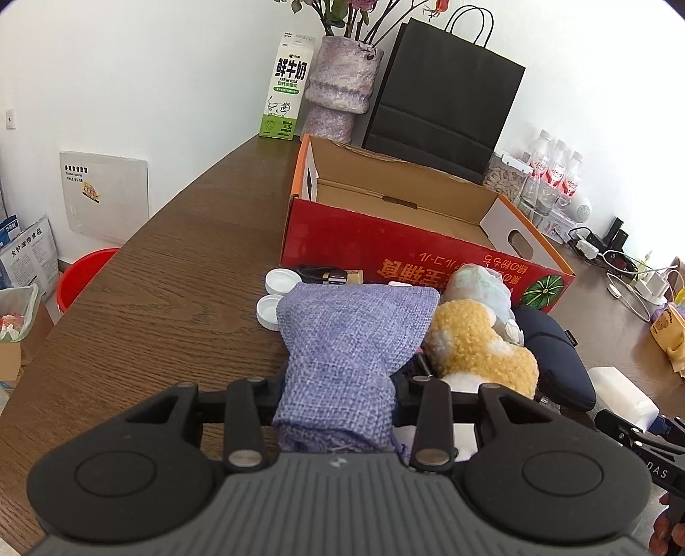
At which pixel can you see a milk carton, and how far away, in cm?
(287,86), 53.9 cm

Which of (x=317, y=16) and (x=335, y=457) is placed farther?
(x=317, y=16)

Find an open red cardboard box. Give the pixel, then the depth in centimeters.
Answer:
(385, 248), 26.9 centimeters

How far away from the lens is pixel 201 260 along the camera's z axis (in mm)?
264

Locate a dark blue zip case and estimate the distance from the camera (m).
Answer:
(552, 351), 0.234 m

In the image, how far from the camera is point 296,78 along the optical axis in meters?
0.532

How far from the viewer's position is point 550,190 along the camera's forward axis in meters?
0.562

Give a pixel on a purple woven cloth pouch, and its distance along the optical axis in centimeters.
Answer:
(351,338), 12.0 centimeters

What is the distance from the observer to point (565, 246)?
0.643 metres

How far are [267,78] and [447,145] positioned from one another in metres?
0.428

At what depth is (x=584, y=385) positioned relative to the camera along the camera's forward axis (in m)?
0.208

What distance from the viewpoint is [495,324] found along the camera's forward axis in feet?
0.772

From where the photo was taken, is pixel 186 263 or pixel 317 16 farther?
pixel 317 16

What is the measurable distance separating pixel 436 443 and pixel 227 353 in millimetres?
167

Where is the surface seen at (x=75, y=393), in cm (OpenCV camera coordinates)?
(-16.4, 6.6, 13.9)

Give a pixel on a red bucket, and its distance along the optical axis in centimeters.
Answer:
(81,278), 77.6 centimeters

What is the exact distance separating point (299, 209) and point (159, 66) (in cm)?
73.6

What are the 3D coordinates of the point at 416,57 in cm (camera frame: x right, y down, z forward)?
(14.5, -43.4, 48.0)

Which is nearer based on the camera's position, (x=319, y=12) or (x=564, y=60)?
(x=319, y=12)

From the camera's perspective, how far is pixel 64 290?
0.694 m

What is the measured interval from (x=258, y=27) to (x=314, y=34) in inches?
5.16

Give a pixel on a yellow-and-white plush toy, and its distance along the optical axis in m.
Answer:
[480,342], 0.196 m

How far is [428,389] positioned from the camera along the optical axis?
0.095 meters
